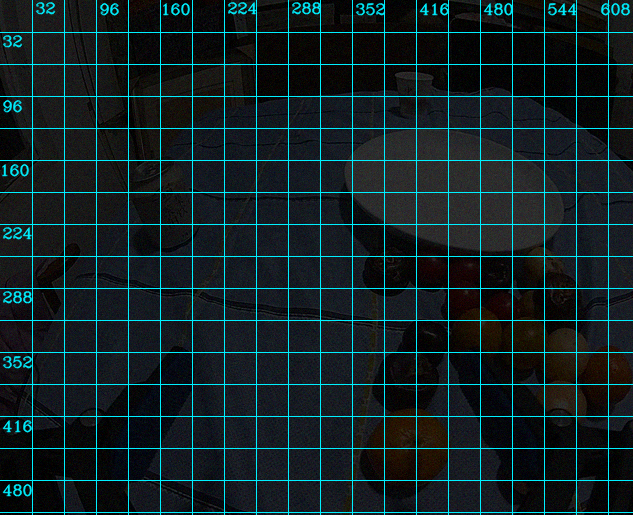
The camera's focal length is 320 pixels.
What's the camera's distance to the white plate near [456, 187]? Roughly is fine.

Judging by eye, the white plate near [456, 187] is 36 cm from the camera.

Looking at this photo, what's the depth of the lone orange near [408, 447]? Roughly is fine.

The image puts the lone orange near [408, 447] at a depth of 14 cm.

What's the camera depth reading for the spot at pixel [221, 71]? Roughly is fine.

The range from the camera to the spot at pixel [221, 71] is 123 cm.

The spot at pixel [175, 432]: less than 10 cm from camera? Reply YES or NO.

NO

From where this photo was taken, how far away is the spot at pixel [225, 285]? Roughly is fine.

The distance between the lens and the spot at pixel [225, 285] is 29 cm.

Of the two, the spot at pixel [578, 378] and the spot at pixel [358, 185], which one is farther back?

From the camera's viewpoint, the farther of the spot at pixel [578, 378] and the spot at pixel [358, 185] is the spot at pixel [358, 185].

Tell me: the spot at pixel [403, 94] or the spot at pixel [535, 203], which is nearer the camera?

Comparing the spot at pixel [403, 94] with the spot at pixel [535, 203], the nearer to the camera is the spot at pixel [535, 203].

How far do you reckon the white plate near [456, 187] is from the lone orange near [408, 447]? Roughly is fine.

The real-world distance between the white plate near [456, 187] and the lone orange near [408, 447] is approximately 31 cm.

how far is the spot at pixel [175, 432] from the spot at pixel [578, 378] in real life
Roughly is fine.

The spot at pixel [578, 378] and the spot at pixel [175, 432] sit about 30 cm from each other.

